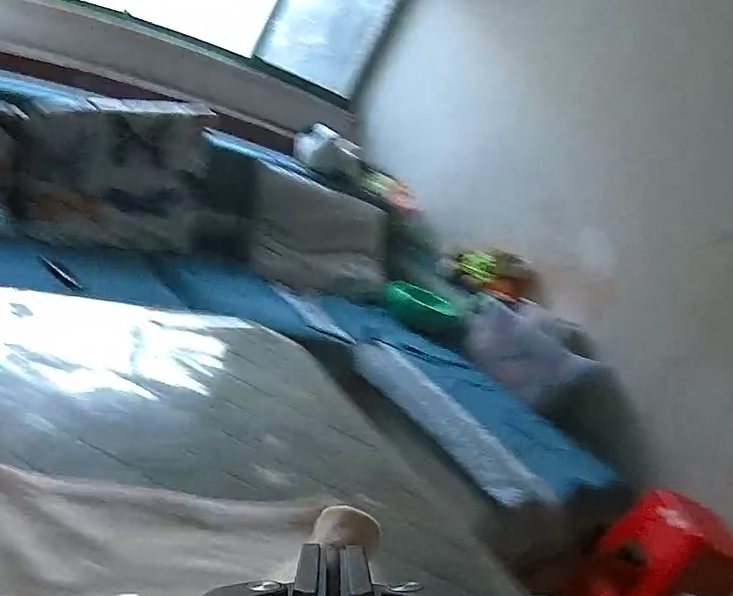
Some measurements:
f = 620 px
less depth (the surface at (662, 533) vs the surface at (36, 55)):
surface at (662, 533)
red stool (x, y):
(661, 565)
